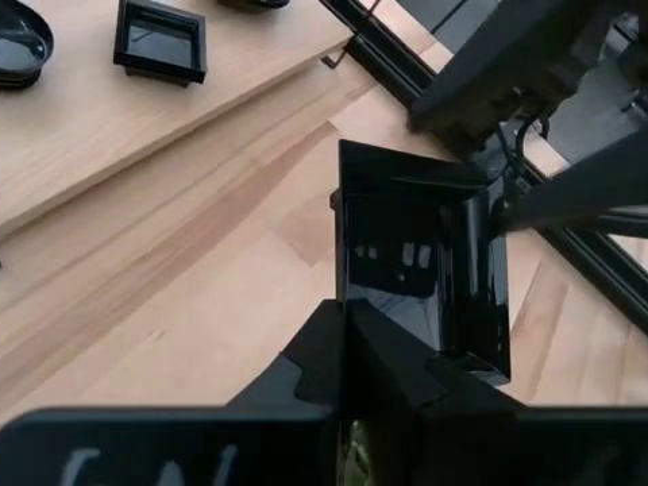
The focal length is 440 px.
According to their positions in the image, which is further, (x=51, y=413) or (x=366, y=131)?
(x=366, y=131)

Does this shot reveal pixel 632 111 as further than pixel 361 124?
Yes

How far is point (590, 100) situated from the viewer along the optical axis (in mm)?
3157

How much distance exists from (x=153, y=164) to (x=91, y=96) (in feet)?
0.220

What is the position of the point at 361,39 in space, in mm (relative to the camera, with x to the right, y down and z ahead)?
(45, -247, 534)

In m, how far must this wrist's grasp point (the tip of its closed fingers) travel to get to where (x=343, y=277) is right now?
0.012

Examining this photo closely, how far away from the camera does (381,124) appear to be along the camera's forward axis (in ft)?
1.627

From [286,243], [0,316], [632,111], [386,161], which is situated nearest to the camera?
[386,161]

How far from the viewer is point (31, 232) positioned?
27.7 centimetres

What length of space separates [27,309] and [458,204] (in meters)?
0.258

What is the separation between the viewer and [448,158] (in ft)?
1.707

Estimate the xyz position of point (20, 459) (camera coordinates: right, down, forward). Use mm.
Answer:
(-25, 18, 35)

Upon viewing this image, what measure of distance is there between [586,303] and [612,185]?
0.477 m

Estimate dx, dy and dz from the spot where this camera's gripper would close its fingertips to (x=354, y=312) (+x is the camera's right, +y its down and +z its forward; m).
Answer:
(0.001, -0.005, -0.012)

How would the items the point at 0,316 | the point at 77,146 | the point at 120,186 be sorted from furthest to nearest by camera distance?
the point at 120,186 > the point at 77,146 > the point at 0,316

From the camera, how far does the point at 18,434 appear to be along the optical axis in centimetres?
3.4

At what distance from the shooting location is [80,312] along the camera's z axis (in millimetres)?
269

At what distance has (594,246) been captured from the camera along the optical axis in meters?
0.540

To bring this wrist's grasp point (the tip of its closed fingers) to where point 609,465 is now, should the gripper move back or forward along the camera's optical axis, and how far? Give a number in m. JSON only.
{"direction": "back", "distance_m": 0.073}

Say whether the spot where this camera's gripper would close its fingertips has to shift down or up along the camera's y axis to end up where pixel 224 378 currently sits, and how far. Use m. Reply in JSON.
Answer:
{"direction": "down", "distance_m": 0.071}

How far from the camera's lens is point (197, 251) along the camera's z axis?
0.324 meters

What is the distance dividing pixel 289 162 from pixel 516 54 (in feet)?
0.987

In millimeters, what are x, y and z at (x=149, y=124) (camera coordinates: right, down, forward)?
(-123, -83, 303)

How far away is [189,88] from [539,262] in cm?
41.5

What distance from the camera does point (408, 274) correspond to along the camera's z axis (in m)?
0.126

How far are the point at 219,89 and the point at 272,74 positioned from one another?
59 millimetres
